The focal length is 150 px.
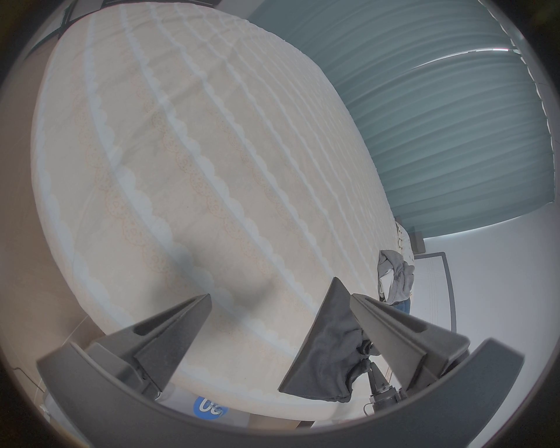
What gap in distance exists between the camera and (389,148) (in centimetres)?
114.0

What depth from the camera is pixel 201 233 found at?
5.34 inches

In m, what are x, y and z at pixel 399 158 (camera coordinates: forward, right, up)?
(1.132, 1.146, 0.626)

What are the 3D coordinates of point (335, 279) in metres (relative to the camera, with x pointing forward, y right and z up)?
(0.271, 0.109, -0.107)

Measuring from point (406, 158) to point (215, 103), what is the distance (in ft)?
5.403

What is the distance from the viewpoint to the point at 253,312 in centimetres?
15.4

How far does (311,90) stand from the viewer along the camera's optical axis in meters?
0.448

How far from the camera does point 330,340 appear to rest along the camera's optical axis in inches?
8.39

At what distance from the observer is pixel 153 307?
0.302 ft

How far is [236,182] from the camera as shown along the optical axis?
0.571ft

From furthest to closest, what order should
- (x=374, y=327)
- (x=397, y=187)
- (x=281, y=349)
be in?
1. (x=397, y=187)
2. (x=281, y=349)
3. (x=374, y=327)

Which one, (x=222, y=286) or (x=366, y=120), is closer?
(x=222, y=286)

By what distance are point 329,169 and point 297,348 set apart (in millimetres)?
378

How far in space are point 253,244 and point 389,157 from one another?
1629mm

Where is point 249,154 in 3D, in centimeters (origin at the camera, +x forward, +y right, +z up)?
(19.5, -4.1, 9.5)

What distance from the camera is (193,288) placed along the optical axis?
119 millimetres

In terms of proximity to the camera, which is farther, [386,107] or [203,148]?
[386,107]

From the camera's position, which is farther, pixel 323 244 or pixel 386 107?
pixel 386 107

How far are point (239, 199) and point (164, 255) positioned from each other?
99 mm

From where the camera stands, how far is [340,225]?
0.335 meters

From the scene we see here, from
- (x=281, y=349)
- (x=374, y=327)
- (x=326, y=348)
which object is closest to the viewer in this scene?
(x=374, y=327)

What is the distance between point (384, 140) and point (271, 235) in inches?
62.20

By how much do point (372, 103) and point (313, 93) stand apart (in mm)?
1066
